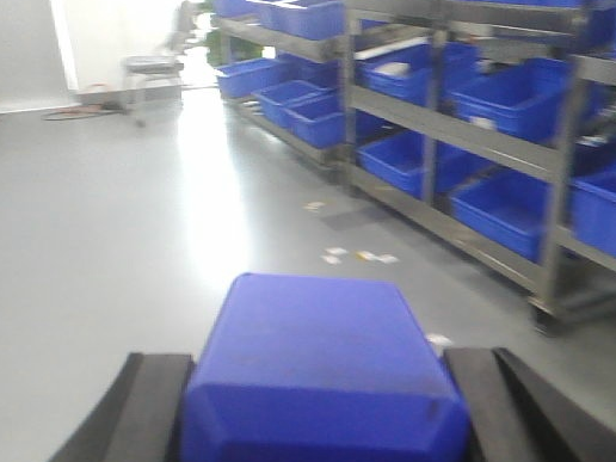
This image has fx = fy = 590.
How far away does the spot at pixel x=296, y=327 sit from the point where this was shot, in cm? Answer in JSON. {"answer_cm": 10.6}
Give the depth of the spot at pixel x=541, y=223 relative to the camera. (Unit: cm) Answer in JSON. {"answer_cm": 214.4}
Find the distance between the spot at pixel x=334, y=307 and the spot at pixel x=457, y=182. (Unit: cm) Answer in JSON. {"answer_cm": 239.2}
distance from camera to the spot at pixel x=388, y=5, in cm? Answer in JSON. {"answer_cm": 237.8}
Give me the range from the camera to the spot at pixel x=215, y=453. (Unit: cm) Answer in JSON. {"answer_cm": 8.2}
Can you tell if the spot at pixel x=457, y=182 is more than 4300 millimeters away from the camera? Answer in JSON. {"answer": false}
